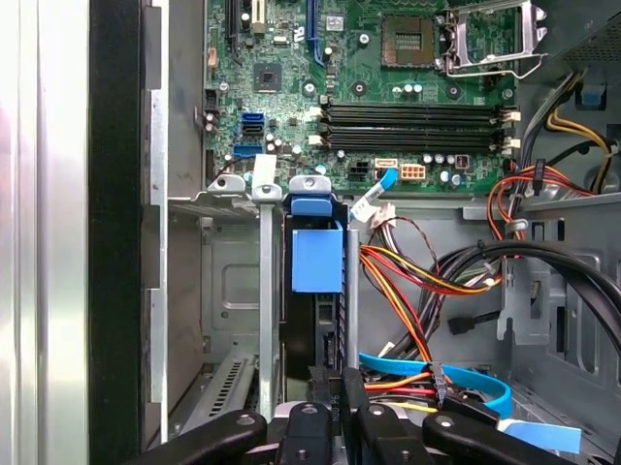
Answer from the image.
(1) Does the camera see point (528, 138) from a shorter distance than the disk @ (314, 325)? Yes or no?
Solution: no
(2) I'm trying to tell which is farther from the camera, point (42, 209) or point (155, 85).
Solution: point (42, 209)
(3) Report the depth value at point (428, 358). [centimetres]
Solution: 24.2 cm
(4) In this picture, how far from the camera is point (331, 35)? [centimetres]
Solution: 30.3 cm
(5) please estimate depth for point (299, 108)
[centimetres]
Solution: 30.1 cm
